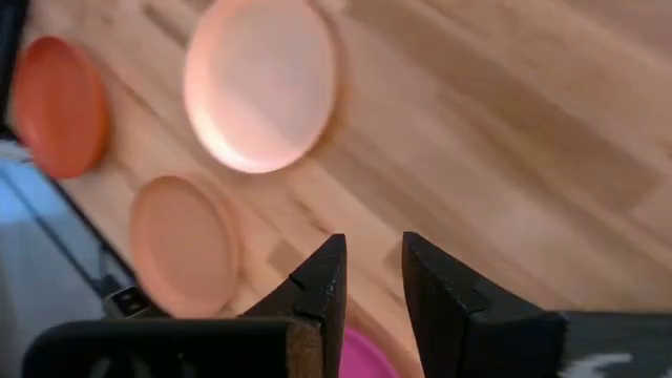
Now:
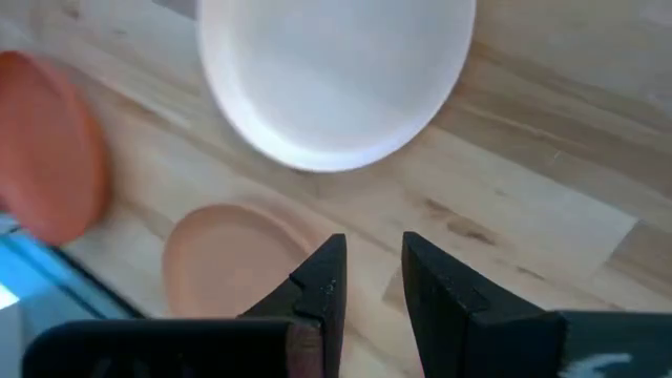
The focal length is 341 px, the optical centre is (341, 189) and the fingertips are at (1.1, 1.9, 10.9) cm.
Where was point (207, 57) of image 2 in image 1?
[188, 80]
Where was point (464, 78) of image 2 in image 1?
[328, 134]
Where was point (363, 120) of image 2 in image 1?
[271, 143]
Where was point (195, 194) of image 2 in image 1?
[162, 166]
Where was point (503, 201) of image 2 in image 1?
[339, 211]
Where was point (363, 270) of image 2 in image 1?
[257, 239]
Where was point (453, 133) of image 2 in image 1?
[319, 164]
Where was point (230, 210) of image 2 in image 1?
[183, 183]
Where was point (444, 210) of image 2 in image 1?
[308, 209]
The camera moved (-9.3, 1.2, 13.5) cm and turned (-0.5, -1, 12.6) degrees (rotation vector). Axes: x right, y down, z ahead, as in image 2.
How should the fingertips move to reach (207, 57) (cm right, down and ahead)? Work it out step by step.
Match in image 1: (188, 80)
Lens distortion: small
Without the rotation = (188, 80) rotated by (0.5, 1, -12.6) degrees = (174, 113)
Disparity in y = 113 - 57 = 56 px
Pixels from centre = 113 - 189 = -76 px
Depth = (focal length · move down - pixels from centre · move ahead) / disparity = (341 · 1.2 - (-76) · 13.5) / 56 = (409.2 - (-1026)) / 56 = 1435.2 / 56 = 25.6 cm
Right of the camera ≈ -10.2 cm
Down from the camera ≈ -10.1 cm
Offset = (right, down, depth) - fingertips = (-10.2, -10.1, 25.6) - (1.1, 1.9, 10.9) = (-11.3, -12.0, 14.7) cm
Between the fingers? no
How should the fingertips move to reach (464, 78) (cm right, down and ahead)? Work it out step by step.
Match in image 1: (328, 134)
Lens distortion: small
Without the rotation = (328, 134) rotated by (0.5, 1, -12.6) degrees = (322, 135)
Disparity in x = 322 - 464 = -142 px
Pixels from centre = 322 - 341 = -19 px
Depth = (focal length · move right - pixels from centre · move ahead) / disparity = (341 · (-9.3) - (-19) · 13.5) / (-142) = (-3171.3 - (-256.5)) / (-142) = -2914.8 / (-142) = 20.5 cm
Right of the camera = (x - centre x) · depth / focal length = (464 - 341) · 20.5 / 341 = 7.4 cm
Down from the camera = (y - centre y) · depth / focal length = (78 - 189) · 20.5 / 341 = -6.7 cm
Offset = (right, down, depth) - fingertips = (7.4, -6.7, 20.5) - (1.1, 1.9, 10.9) = (6.3, -8.6, 9.6) cm
Between the fingers? no
